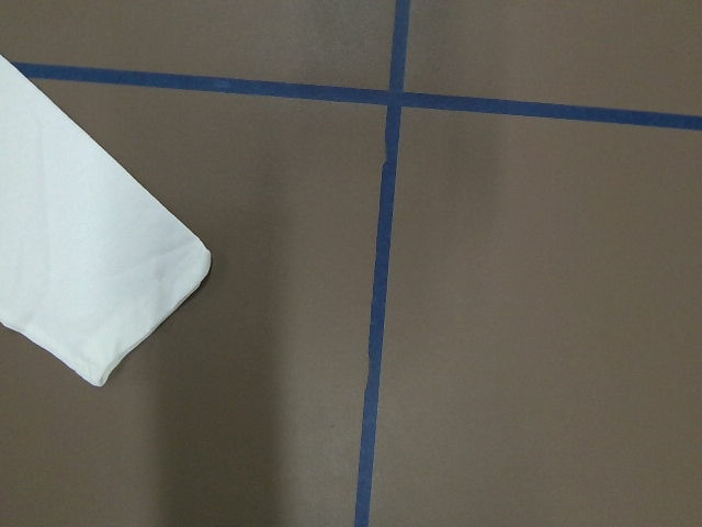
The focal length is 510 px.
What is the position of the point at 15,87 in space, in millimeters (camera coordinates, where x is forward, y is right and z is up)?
(349, -233, 121)

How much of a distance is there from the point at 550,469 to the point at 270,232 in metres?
0.260

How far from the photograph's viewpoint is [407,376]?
1.175 ft

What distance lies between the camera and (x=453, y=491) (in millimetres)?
360

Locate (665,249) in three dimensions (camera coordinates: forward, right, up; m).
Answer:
(0.359, 0.222, 0.009)

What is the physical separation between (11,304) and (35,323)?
0.070ft

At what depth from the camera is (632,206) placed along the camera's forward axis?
0.358 meters

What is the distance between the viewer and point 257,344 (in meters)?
0.356

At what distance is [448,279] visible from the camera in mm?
357

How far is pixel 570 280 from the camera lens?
0.358 metres

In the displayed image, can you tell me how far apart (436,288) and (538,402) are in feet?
0.358

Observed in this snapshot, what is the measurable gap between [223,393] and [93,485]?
11.2 centimetres

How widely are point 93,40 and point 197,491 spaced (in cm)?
32.3

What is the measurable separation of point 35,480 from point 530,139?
422mm

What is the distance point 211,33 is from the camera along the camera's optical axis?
1.151 ft

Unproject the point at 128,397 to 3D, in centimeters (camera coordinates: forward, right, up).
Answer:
(35.5, -15.7, -9.5)

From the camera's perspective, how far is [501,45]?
354 millimetres

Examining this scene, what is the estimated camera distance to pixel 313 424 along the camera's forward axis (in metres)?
0.358
